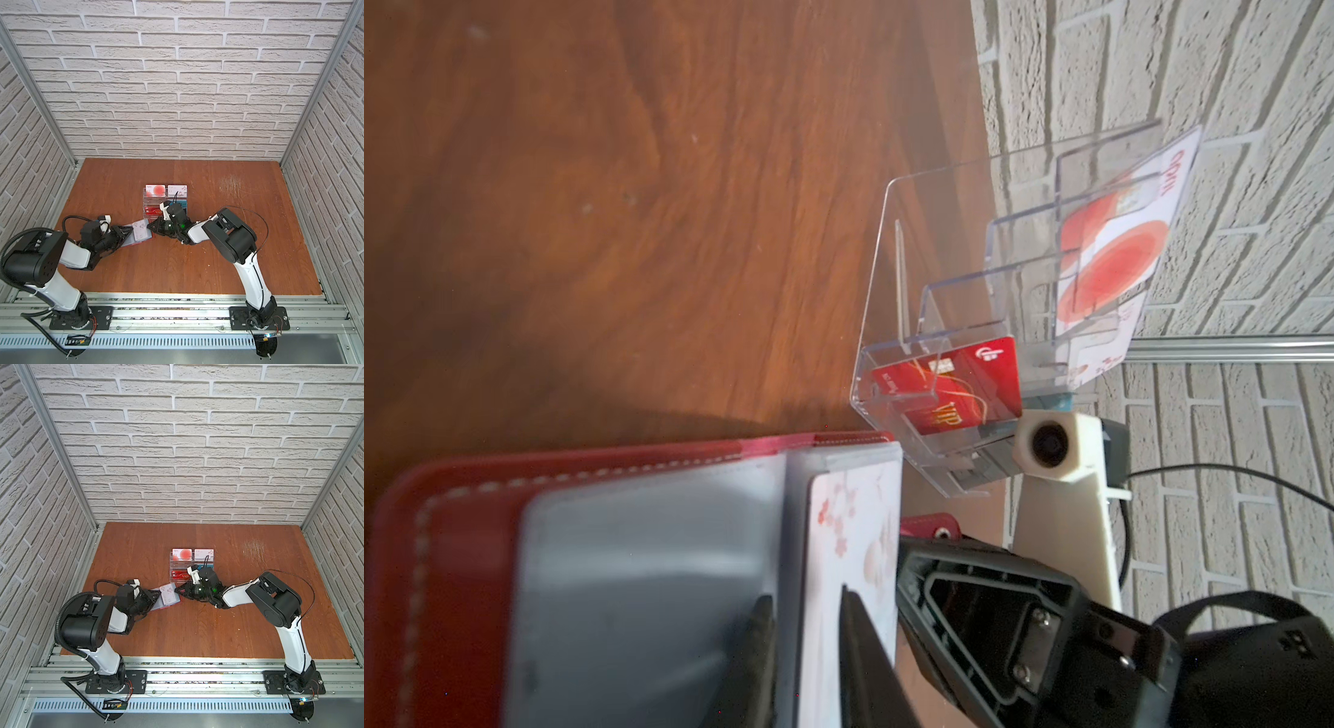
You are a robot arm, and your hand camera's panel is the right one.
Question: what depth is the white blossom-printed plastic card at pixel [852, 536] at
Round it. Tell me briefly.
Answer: 0.12 m, roughly.

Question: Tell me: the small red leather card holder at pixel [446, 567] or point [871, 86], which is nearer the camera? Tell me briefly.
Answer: That would be the small red leather card holder at pixel [446, 567].

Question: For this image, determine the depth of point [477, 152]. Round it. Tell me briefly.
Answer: 0.05 m or so.

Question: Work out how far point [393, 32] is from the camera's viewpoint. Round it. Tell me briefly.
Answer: Point [393, 32] sits about 0.04 m away.

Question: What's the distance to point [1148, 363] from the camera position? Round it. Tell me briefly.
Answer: About 0.83 m.

